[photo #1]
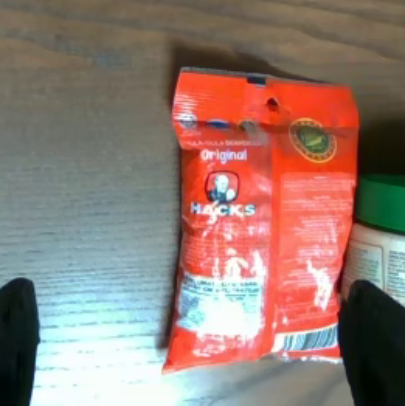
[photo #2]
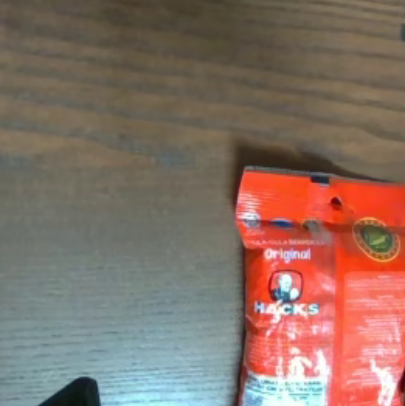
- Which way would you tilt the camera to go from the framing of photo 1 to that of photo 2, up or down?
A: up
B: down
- A
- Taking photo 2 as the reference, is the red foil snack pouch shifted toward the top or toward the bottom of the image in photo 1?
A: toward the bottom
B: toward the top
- B
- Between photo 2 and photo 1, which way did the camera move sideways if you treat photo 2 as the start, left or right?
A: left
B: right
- B
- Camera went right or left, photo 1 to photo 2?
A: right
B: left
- B
